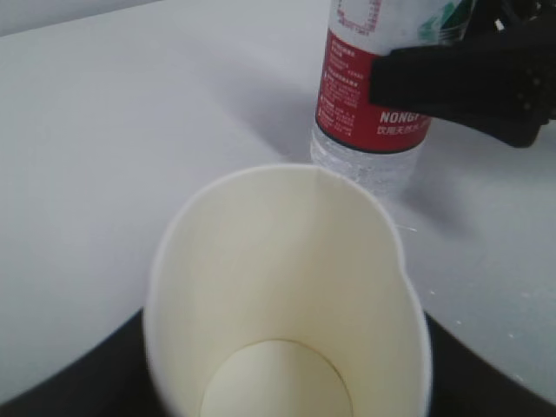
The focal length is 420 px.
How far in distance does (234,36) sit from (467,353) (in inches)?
14.07

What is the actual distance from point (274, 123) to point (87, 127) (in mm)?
121

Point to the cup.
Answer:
(287, 294)

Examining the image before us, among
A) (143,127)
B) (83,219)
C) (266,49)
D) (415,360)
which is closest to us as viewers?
(415,360)

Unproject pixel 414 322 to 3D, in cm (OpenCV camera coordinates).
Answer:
(3.1, 2.9, 9.7)

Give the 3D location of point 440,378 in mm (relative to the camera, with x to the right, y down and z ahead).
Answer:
(30, 34, 79)

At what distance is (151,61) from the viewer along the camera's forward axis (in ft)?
1.102

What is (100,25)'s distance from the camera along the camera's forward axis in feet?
1.197

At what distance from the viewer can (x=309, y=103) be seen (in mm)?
324

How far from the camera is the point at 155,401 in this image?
9.2 centimetres

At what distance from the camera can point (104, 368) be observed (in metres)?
0.077

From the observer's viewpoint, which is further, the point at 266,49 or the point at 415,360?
the point at 266,49

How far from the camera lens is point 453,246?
237 millimetres

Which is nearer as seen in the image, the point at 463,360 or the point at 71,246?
the point at 463,360

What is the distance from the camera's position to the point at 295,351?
0.165 metres

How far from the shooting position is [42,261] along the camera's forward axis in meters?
0.199

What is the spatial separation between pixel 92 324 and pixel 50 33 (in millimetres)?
265
